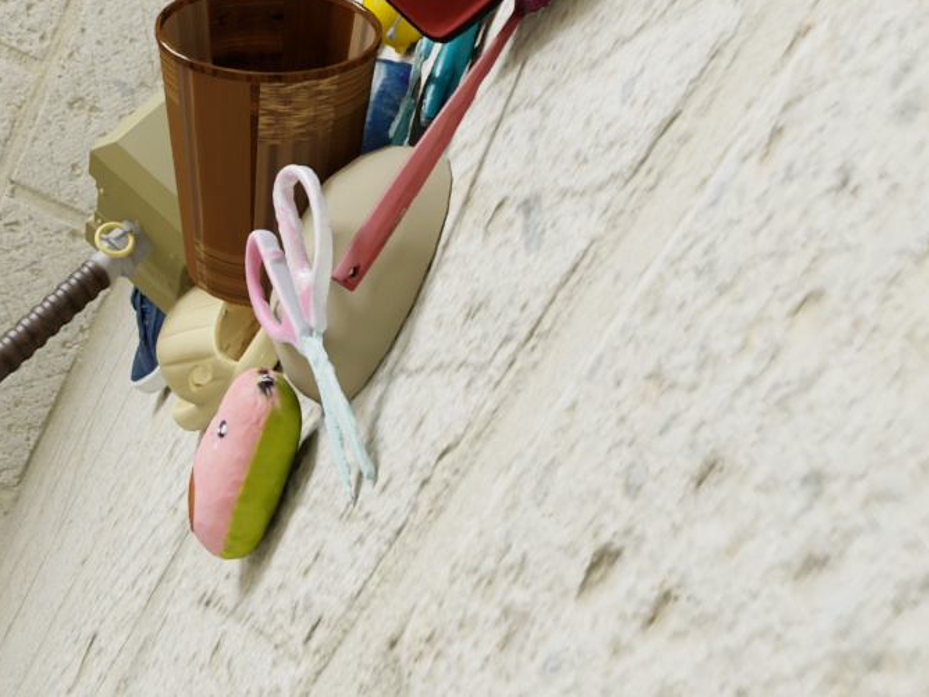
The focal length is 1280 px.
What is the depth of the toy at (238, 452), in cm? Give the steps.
Opposite edges: (278, 370), (209, 553)
Actual span across the view ≈ 10.9 cm
Apparent span = √((278 − 209)² + (553 − 370)²) = 196 px
Depth = focal length × actual span ÷ apparent span = 1280 × 10.9 ÷ 196 = 71.2 cm
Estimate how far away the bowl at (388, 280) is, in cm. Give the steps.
Opposite edges: (383, 147), (350, 397)
Actual span across the view ≈ 13.8 cm
Apparent span = √((383 − 350)² + (397 − 147)²) = 252 px
Depth = focal length × actual span ÷ apparent span = 1280 × 13.8 ÷ 252 = 70.1 cm
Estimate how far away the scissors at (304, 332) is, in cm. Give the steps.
Opposite edges: (291, 163), (353, 501)
Actual span across the view ≈ 16.4 cm
Apparent span = √((353 − 291)² + (501 − 163)²) = 344 px
Depth = focal length × actual span ÷ apparent span = 1280 × 16.4 ÷ 344 = 61.0 cm
